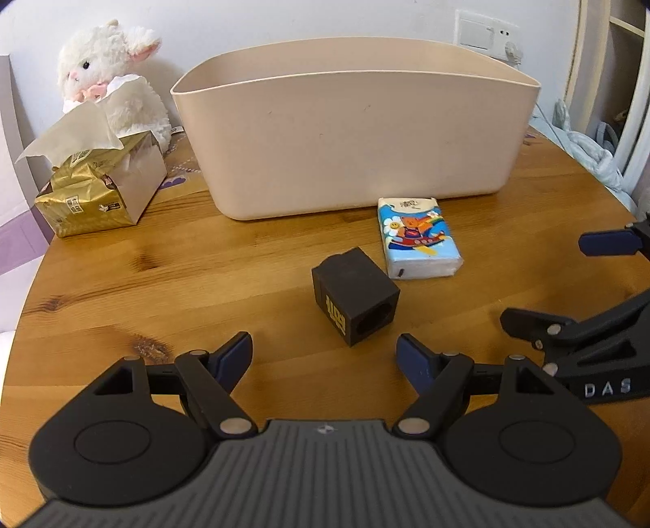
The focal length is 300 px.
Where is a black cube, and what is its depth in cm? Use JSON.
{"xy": [354, 295], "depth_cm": 15.6}
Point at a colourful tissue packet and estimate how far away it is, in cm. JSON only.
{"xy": [418, 238], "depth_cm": 19.3}
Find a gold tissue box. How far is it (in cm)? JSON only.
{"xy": [97, 190], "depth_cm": 22.0}
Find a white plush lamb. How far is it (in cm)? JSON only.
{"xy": [113, 77], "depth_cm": 25.2}
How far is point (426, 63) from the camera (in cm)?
30.6
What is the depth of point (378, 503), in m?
0.039
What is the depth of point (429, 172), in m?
0.214
